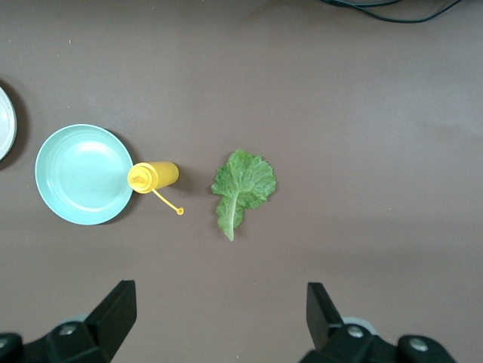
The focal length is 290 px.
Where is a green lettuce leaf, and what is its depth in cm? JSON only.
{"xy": [245, 181], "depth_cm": 57.1}
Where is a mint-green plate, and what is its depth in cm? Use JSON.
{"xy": [83, 164], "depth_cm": 58.7}
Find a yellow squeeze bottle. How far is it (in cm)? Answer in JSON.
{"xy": [146, 177], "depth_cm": 43.8}
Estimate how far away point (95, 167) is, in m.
0.587
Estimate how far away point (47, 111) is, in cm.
58.5
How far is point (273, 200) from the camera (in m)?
0.591
